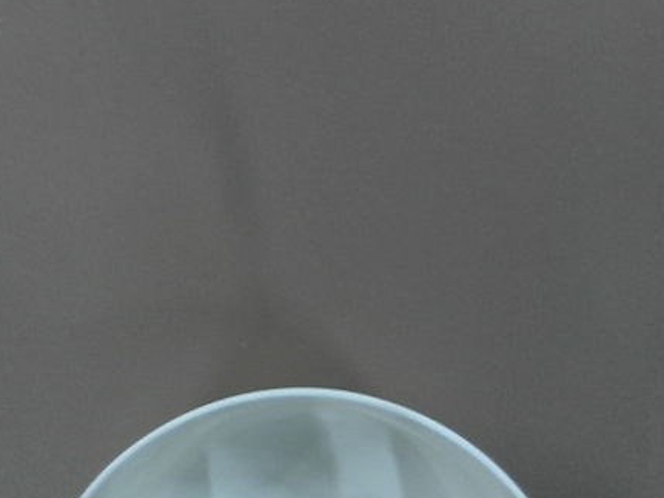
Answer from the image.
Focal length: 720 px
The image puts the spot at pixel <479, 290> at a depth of 20.1 cm.
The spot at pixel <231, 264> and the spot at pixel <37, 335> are 5.8 cm apart.
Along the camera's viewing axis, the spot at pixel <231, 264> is 19.8 cm out.
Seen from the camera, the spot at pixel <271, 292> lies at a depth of 19.8 cm.
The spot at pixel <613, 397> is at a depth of 20.3 cm.
